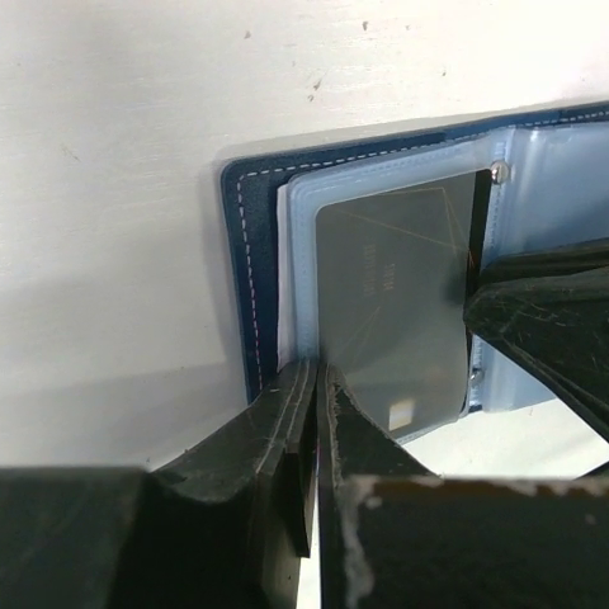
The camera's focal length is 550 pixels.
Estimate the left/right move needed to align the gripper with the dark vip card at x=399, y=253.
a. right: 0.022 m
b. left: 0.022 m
a.
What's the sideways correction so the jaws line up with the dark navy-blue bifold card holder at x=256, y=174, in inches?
Left: 0.5 in
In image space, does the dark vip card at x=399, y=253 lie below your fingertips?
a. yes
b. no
b.
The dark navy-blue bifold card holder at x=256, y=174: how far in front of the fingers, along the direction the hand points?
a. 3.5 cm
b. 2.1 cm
b.
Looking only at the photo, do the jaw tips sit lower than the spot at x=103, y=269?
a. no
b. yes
b.
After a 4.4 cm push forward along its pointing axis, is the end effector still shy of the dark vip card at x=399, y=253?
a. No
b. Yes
a.
